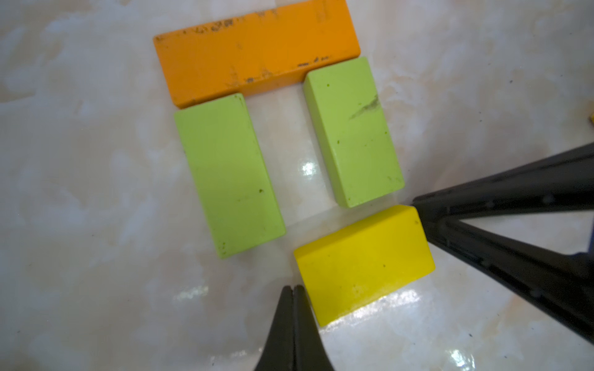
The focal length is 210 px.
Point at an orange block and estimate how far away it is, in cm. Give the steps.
Position in the image: (254, 53)
Endpoints: (164, 73), (354, 30)
Apparent size = √((354 - 164)² + (73 - 30)²) = 195 px
Actual size ≈ 8.5 cm
Distance from the camera = focal length × actual size / apparent size = 210 × 8.5 / 195 = 9.2 cm
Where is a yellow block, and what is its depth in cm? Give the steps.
Position in the image: (359, 263)
Endpoints: (306, 289), (425, 236)
Apparent size = √((425 - 306)² + (289 - 236)²) = 130 px
Actual size ≈ 5.6 cm
Distance from the camera = focal length × actual size / apparent size = 210 × 5.6 / 130 = 9.0 cm
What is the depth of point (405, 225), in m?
0.09
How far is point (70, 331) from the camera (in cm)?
9.0
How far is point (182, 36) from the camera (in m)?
0.09
